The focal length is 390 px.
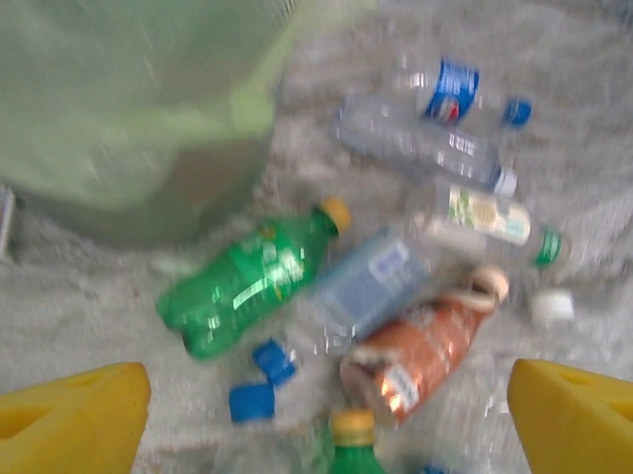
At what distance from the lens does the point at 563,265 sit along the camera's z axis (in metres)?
0.348

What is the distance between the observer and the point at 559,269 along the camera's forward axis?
35.4cm

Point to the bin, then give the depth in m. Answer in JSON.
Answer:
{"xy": [129, 109], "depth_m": 0.132}

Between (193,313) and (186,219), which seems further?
(186,219)

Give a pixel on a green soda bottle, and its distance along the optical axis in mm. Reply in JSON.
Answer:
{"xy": [242, 281], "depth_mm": 266}

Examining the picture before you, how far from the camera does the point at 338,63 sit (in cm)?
43.5

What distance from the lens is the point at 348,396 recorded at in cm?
30.2

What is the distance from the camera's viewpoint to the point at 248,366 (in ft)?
0.980

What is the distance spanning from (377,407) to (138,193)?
0.202 metres

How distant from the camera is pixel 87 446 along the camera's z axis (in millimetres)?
71

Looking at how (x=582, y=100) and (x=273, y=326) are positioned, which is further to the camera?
(x=582, y=100)

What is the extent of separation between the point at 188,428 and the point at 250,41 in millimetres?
258

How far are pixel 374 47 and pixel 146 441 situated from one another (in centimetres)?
45.0

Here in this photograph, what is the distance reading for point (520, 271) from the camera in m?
0.373

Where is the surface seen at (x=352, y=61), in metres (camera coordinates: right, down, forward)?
(0.036, -0.200, 0.440)

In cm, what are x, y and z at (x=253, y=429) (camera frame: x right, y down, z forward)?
(-5.0, 14.1, 28.3)

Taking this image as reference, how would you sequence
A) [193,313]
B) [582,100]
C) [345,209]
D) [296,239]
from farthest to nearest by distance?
[582,100], [345,209], [296,239], [193,313]

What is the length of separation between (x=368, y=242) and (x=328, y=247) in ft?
0.182

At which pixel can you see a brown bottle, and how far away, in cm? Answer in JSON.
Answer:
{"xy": [425, 346], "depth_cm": 26.9}

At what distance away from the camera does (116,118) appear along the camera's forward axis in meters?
0.133
